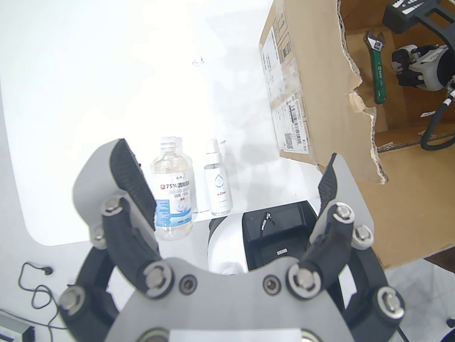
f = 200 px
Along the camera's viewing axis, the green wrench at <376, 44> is 37.3 centimeters out.
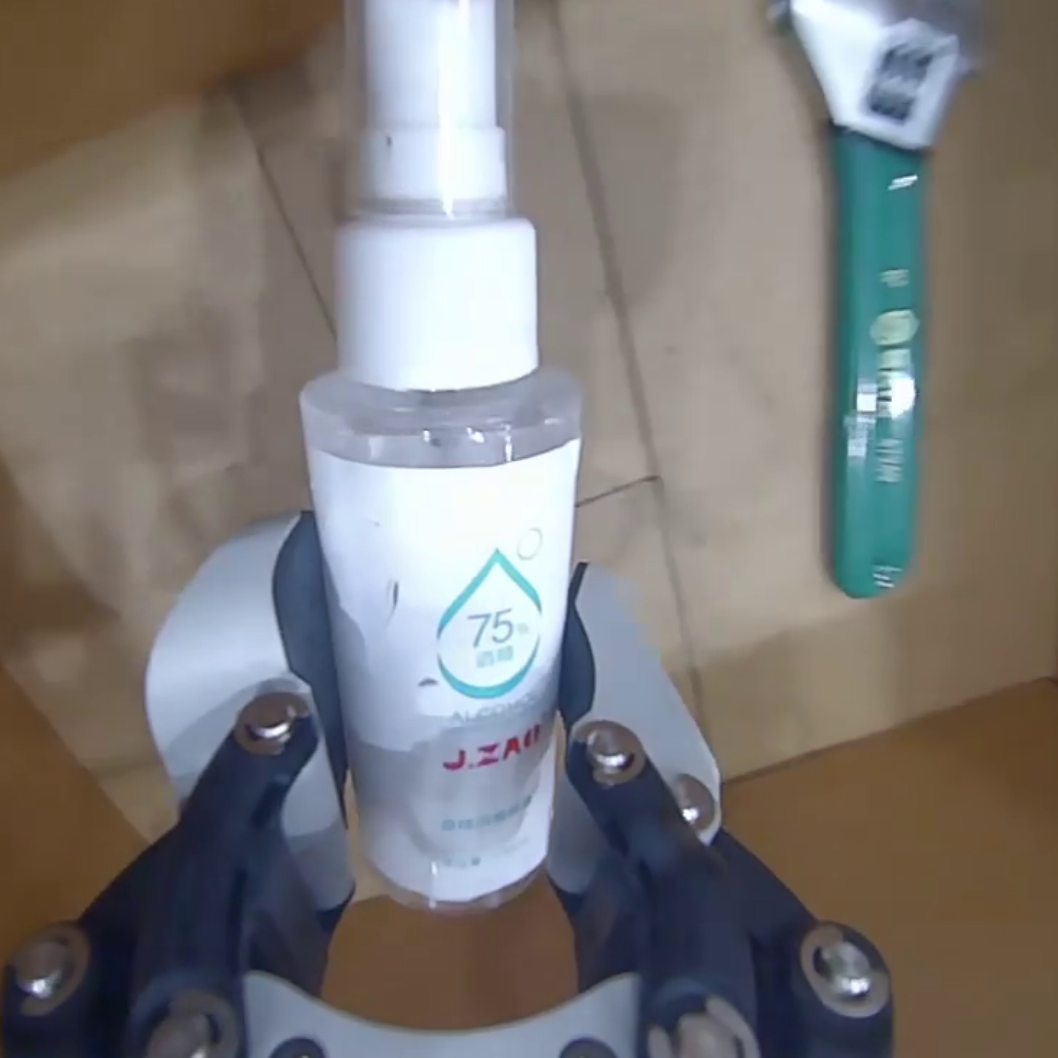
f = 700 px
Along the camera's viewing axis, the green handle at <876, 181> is 13.8 centimeters out.
